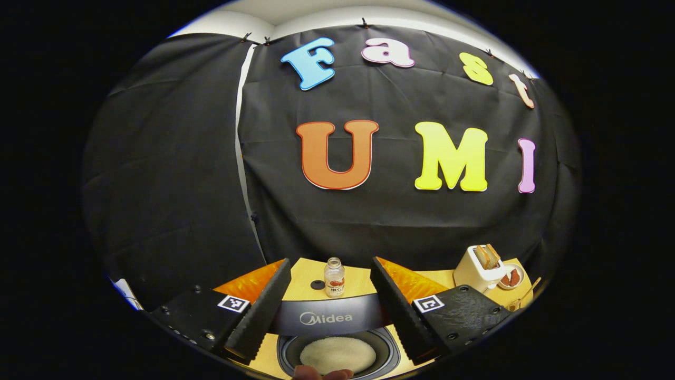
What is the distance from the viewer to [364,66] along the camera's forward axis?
50.7 centimetres

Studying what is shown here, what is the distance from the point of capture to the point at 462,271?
1.310 feet

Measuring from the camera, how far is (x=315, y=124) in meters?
0.607

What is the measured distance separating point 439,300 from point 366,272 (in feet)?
1.934

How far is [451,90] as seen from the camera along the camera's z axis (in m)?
0.451

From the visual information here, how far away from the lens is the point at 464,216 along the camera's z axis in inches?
21.90

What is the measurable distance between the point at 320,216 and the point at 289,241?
238 mm

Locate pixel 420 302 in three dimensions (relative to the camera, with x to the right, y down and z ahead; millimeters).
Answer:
(45, 68, 63)

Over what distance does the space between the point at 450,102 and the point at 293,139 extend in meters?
0.679

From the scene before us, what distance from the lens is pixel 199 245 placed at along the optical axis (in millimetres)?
476

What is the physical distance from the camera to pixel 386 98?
536 mm

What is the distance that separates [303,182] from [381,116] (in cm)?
42.4

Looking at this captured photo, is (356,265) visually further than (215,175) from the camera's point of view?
Yes

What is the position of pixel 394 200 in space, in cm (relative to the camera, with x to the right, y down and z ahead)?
(22.3, 3.9, 61.7)

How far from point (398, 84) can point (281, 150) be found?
0.575m

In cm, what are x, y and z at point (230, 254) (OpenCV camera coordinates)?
(-48.6, 32.8, 60.8)

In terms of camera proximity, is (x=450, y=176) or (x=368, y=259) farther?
(x=368, y=259)

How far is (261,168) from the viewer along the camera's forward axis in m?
0.667

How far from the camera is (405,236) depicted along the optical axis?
617 mm

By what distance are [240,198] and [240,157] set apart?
0.211 m

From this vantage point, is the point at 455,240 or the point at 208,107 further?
the point at 455,240
